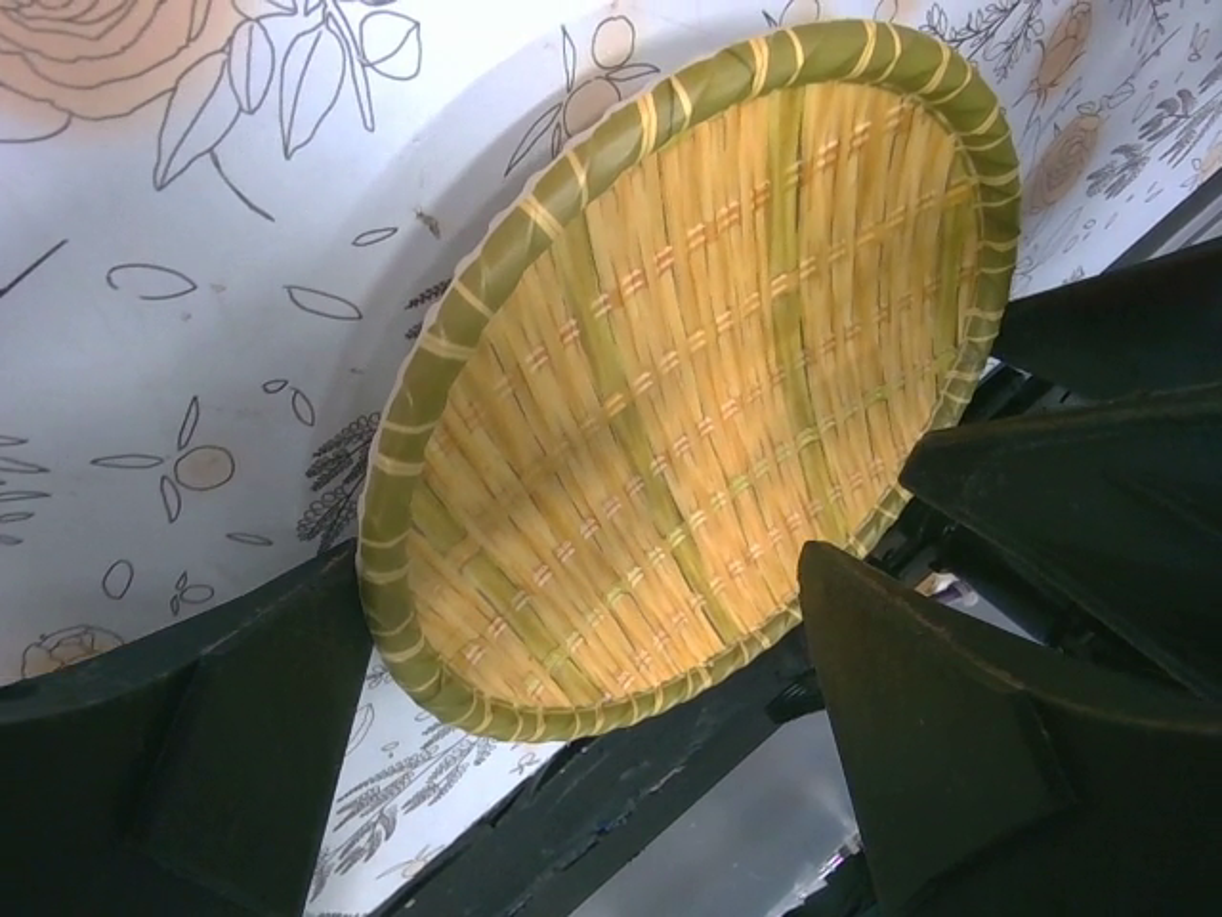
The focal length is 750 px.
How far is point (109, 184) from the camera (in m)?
0.096
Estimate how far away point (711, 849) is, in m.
0.429
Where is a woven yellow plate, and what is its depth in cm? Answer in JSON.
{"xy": [680, 373], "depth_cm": 16.4}
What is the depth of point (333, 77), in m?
0.103
